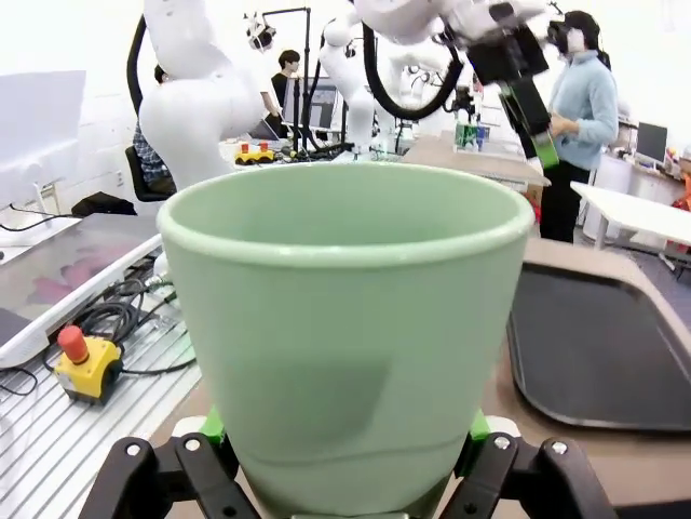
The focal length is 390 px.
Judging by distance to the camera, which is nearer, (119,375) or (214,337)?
(214,337)

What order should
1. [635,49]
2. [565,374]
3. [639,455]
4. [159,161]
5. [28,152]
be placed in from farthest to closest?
[635,49], [159,161], [28,152], [565,374], [639,455]

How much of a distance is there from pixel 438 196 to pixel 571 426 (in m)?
0.293

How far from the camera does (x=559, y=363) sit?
36.9 centimetres

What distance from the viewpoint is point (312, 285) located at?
0.182 feet

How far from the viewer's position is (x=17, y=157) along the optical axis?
2.449 feet

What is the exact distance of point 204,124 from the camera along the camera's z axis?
1.739ft

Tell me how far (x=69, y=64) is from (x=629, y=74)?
5768 millimetres

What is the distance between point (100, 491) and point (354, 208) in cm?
10.9

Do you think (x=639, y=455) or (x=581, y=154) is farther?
(x=581, y=154)

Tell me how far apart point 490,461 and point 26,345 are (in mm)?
679

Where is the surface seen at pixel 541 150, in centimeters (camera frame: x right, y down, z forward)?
(22.3, -13.4, 39.9)

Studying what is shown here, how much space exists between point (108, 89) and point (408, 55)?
2156mm

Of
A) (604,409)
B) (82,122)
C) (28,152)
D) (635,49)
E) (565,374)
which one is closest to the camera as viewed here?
(604,409)

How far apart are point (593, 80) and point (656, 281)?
93.24 inches

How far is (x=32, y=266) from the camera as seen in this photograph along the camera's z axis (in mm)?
678

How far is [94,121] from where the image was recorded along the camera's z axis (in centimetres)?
226.4

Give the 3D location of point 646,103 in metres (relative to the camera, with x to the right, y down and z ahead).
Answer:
(3.749, -2.061, 3.565)

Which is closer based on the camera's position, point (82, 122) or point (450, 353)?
point (450, 353)

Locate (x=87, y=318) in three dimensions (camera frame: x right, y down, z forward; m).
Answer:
(-0.472, 0.093, 0.595)

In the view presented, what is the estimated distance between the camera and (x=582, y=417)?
0.295 m

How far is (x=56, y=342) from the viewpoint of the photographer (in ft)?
1.800

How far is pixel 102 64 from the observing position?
2167 millimetres
